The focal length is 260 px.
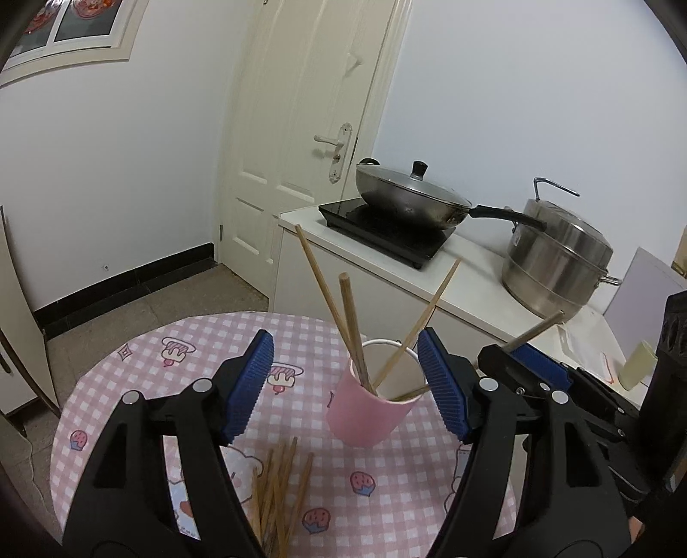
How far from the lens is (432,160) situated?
0.83 metres

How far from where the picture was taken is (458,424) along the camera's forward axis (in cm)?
6.3

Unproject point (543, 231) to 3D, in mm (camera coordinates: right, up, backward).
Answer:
(377, 64, -402)

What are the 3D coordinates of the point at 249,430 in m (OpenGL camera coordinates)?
(-0.105, -0.181, -0.235)

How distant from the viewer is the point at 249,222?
1.42 meters

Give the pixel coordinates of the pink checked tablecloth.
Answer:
(128, 386)

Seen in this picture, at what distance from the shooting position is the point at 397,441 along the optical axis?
262 mm

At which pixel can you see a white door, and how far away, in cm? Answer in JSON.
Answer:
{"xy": [308, 142], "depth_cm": 106.0}

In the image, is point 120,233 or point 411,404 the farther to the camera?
point 120,233

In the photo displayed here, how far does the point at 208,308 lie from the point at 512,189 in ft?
4.91

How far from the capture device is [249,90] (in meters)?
1.14

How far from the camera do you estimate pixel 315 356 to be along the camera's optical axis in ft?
1.17

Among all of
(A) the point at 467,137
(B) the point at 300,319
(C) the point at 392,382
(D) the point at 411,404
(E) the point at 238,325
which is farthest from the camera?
(A) the point at 467,137

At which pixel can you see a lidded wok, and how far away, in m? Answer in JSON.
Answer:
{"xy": [408, 197], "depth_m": 0.542}

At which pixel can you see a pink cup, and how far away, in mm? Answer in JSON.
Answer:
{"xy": [367, 414], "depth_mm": 213}

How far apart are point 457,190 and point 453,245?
0.21 meters

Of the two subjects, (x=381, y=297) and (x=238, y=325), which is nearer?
(x=238, y=325)

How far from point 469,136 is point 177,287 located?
164.3 cm

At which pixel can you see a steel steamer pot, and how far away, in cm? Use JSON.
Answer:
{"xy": [558, 266], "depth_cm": 43.0}

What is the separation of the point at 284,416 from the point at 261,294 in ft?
4.41

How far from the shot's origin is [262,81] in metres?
1.08

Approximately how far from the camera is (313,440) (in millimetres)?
245
